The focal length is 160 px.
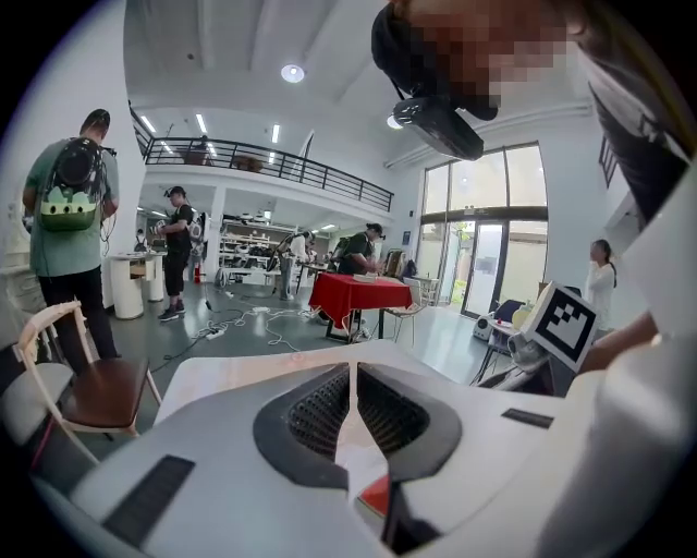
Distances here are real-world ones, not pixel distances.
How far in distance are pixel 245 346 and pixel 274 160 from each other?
4898 mm

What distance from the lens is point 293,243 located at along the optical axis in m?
2.788

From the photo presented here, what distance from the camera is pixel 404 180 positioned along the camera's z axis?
5153mm

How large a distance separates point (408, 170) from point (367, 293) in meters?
5.762

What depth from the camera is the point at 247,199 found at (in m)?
4.048

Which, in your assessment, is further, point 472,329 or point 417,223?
point 417,223

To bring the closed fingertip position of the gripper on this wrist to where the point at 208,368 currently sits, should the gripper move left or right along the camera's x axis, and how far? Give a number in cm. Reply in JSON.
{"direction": "left", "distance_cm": 32.9}

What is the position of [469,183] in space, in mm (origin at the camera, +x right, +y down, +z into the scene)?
(3221, -2679, 3506)

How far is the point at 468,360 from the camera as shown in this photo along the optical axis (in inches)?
67.71

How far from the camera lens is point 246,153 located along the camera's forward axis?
3.317m

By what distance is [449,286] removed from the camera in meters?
4.296

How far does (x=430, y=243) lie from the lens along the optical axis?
463.1 centimetres

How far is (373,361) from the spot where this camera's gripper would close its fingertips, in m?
0.378

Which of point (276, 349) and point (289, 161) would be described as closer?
point (276, 349)

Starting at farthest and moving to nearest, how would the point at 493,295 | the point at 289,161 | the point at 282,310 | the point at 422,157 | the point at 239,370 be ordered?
the point at 422,157, the point at 289,161, the point at 493,295, the point at 282,310, the point at 239,370

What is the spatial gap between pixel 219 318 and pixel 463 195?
5840 mm

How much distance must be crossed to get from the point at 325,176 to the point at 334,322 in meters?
4.647

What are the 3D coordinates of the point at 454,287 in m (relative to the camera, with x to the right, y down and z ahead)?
(2.885, 0.135, 4.157)

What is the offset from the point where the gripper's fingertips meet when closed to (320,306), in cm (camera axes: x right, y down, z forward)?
(-31.1, 19.3, 152.0)

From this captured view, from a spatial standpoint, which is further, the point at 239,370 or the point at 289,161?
the point at 289,161

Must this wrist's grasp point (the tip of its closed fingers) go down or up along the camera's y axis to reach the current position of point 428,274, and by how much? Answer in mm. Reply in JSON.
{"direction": "up", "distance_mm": 299}

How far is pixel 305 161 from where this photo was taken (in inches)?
158.47

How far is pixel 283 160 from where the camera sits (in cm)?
373.1

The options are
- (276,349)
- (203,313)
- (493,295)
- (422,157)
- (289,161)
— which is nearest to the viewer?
(276,349)

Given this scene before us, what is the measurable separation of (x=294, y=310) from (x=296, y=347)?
3.636ft

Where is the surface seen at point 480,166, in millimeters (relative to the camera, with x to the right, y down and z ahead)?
(3469, -3109, 3180)

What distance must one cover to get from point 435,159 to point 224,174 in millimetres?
5957
